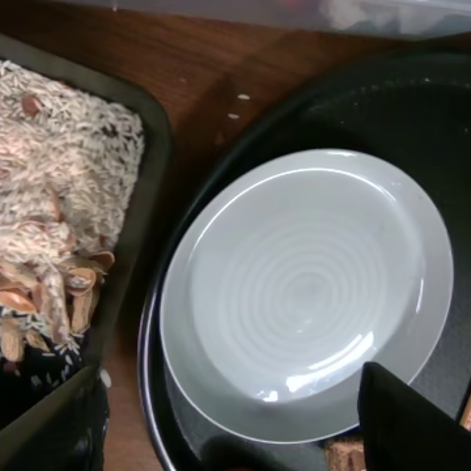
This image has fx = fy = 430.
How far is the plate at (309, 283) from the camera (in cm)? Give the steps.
True size: about 19.4 cm
Edges: (183, 394), (426, 196)
Apparent size = sqrt((426 - 183)^2 + (394 - 196)^2) = 313 px
Distance from the camera = focal length * true size / apparent size = 430 * 19.4 / 313 = 26.7 cm
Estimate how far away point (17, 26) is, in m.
0.203
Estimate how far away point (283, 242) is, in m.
0.259
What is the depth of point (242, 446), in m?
0.291
